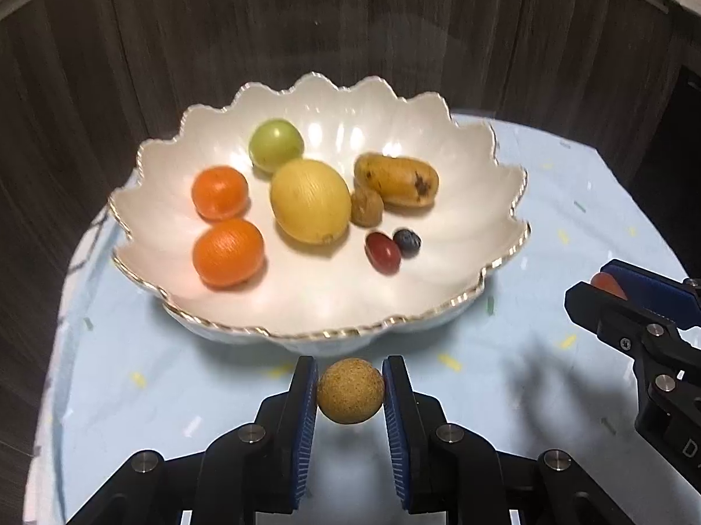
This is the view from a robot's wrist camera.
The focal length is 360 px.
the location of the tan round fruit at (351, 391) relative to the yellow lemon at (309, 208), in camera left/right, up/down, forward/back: 1.0 in right, 3.1 in down and 4.5 in back
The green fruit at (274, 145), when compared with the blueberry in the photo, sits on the left.
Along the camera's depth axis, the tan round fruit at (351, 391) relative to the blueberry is closer.
